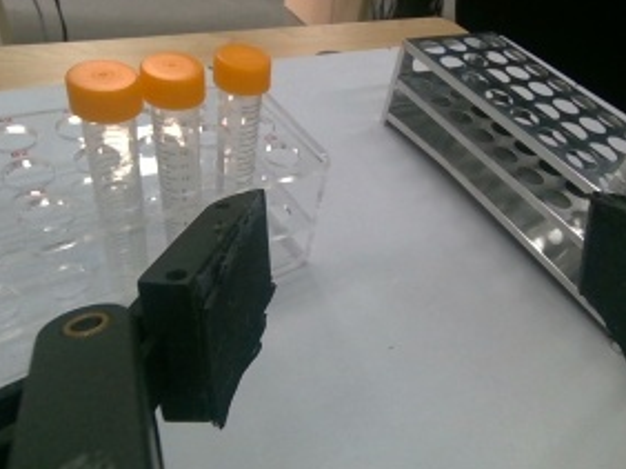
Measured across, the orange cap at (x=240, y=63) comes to 2.0 cm.
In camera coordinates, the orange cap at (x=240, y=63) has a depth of 17.4 cm.
